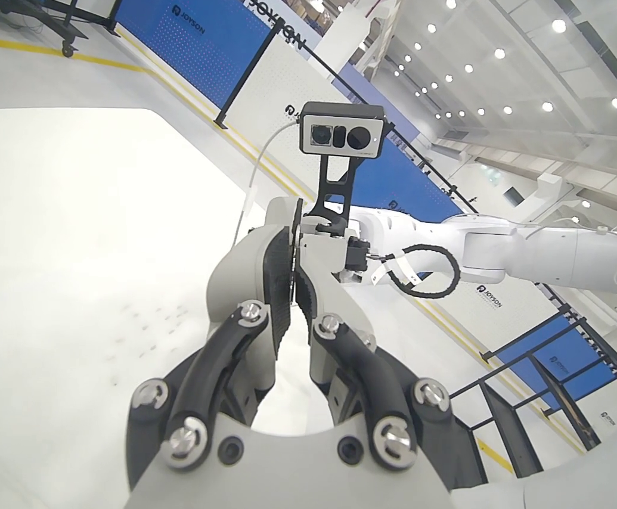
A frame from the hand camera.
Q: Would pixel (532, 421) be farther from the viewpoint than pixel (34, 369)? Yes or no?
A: Yes.
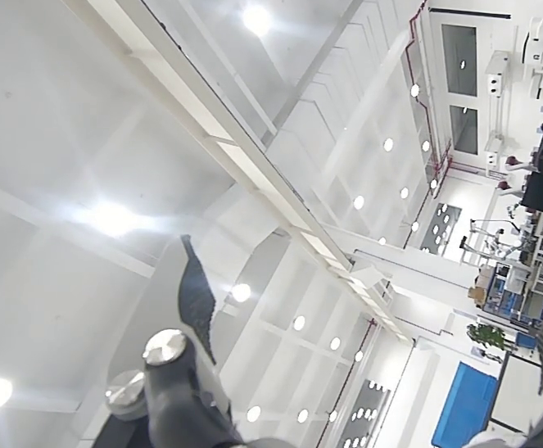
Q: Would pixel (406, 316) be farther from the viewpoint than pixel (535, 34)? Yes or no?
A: Yes.
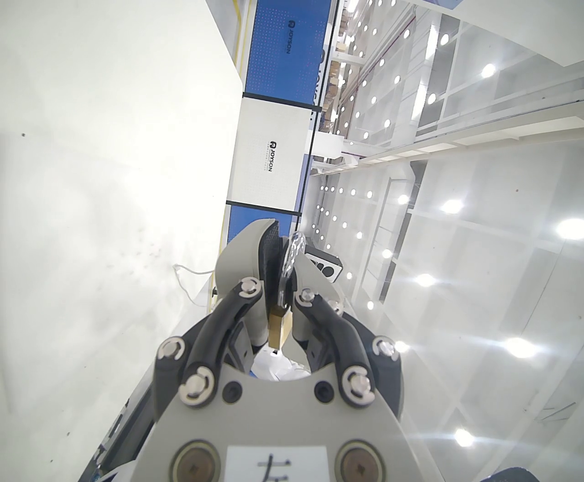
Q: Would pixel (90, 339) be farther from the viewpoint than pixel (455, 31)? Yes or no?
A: No.
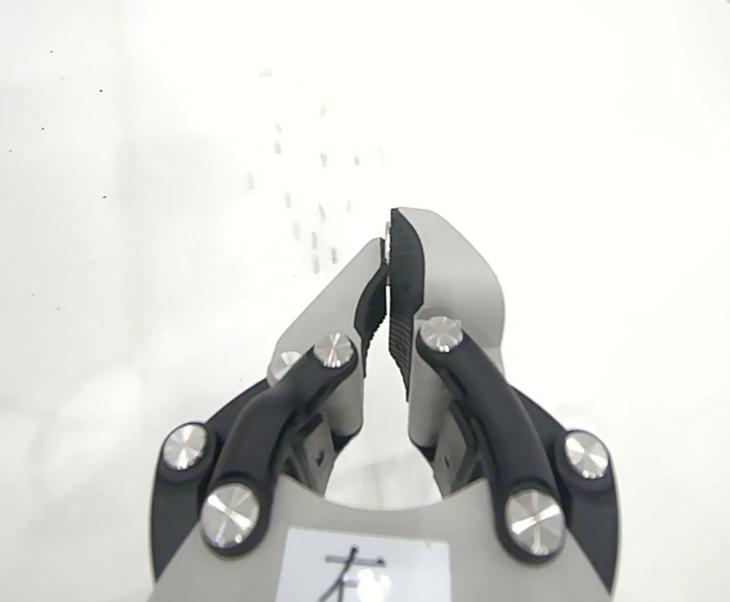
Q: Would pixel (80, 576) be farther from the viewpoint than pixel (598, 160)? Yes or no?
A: No.
